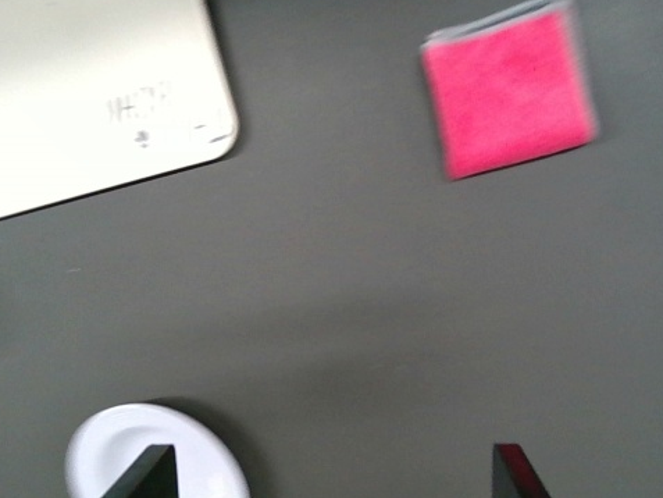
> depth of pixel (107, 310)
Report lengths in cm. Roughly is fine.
62 cm
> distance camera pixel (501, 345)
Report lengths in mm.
502 mm
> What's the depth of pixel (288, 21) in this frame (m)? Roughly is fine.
0.50 m
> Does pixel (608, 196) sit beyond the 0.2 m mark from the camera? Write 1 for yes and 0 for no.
1
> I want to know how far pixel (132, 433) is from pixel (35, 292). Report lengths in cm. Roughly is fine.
20 cm
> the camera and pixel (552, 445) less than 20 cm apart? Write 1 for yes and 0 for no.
0
